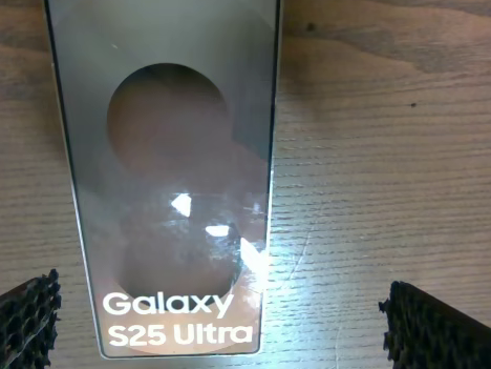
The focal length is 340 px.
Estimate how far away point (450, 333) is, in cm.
7.0
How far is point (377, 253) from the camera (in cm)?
16.3
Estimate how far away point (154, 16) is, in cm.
11.1
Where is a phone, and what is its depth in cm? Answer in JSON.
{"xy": [165, 54], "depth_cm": 11.5}
